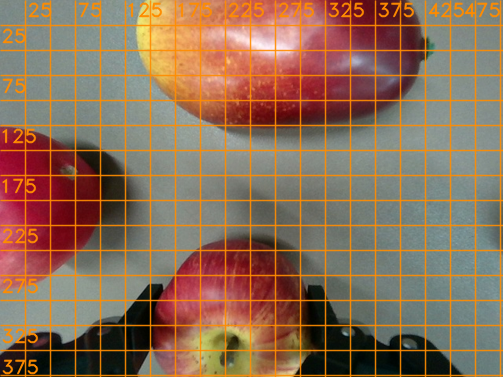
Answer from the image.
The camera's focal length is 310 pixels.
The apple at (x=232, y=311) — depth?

11.9 cm or so.

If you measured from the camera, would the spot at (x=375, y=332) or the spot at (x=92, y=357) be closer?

The spot at (x=92, y=357) is closer.

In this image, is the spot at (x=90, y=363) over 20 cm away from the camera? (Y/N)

N

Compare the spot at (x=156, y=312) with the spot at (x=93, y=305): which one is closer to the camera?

I'd say the spot at (x=156, y=312).

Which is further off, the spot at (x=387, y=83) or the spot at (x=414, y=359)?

I'd go with the spot at (x=387, y=83).

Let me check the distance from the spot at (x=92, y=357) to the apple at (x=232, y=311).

It comes to 4.9 cm.

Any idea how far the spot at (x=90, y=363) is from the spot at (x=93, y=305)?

Around 13.0 cm.

